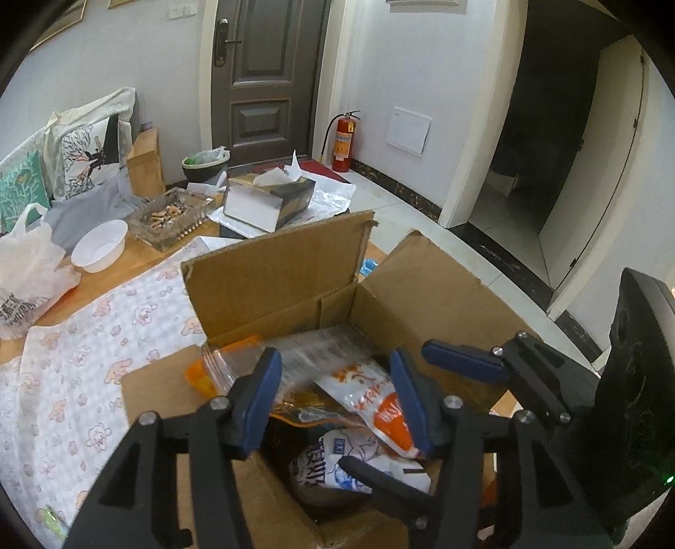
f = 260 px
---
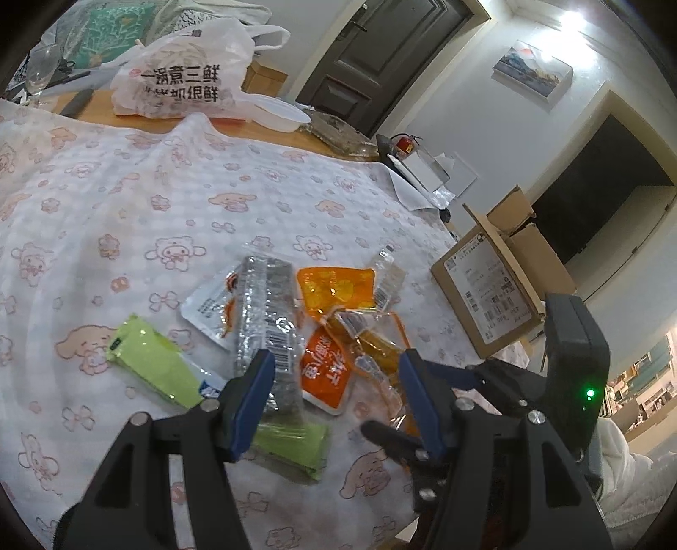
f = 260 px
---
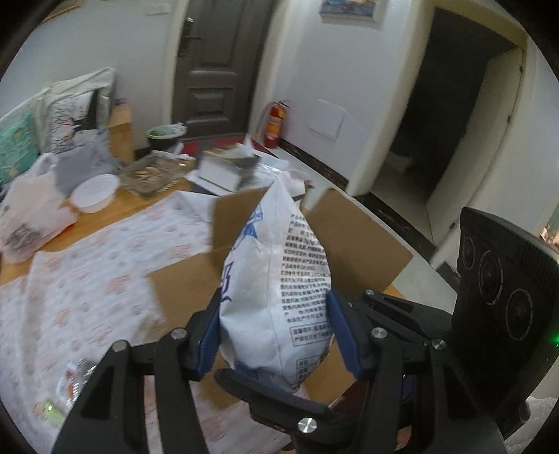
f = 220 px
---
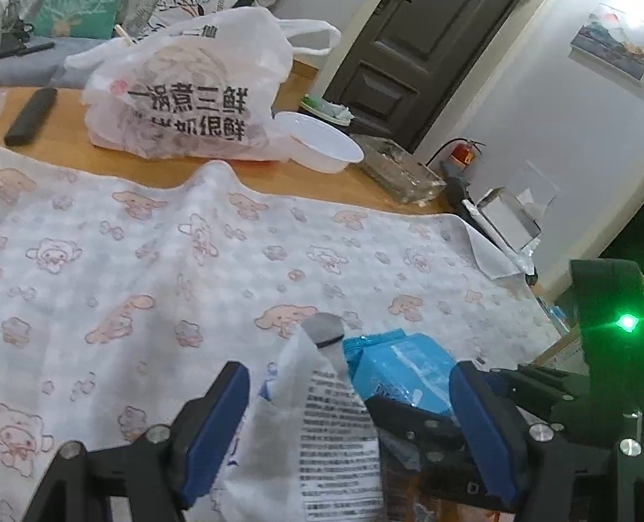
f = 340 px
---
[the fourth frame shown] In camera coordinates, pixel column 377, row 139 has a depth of 57.9 centimetres.
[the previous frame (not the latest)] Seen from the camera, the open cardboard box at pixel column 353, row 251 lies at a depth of 25.9 centimetres.
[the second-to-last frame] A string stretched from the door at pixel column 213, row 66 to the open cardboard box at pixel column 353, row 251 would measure 206.2 centimetres.
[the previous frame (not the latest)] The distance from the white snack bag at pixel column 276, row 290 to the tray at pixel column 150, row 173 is 54.3 centimetres.
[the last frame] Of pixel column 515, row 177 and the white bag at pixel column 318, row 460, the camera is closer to the white bag at pixel column 318, row 460.
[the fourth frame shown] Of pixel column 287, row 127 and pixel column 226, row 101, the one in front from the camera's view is pixel column 226, row 101.
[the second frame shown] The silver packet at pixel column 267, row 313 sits 16.1 centimetres from the camera.
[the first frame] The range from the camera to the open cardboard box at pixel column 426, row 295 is 18.8 centimetres.
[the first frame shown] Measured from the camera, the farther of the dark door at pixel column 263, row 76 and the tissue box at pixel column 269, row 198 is the dark door.
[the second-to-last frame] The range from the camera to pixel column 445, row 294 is 107.9 centimetres.
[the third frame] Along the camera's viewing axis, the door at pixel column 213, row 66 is 142.2 centimetres out.
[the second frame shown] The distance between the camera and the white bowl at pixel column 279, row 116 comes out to 37.8 centimetres.
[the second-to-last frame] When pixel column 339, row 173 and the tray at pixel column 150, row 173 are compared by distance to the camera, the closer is the tray at pixel column 150, row 173.
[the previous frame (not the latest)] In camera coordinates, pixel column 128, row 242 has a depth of 33.9 centimetres.
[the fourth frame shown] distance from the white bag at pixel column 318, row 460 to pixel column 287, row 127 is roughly 41.4 centimetres
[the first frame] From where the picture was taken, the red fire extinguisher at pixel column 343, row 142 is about 173.4 centimetres away.
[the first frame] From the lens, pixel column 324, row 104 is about 169.1 centimetres away.
